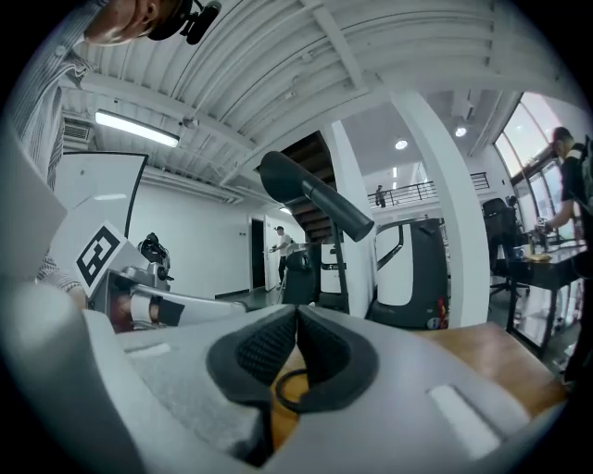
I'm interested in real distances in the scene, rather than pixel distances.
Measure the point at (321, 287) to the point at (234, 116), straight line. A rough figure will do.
9ft
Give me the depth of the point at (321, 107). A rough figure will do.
4ft
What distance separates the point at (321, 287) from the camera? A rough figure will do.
7ft
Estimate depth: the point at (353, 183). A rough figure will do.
6ft
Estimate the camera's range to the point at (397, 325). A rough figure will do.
3ft
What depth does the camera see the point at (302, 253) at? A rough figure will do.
4ft
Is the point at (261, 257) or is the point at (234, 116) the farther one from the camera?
the point at (261, 257)
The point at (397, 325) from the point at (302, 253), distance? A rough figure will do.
4ft
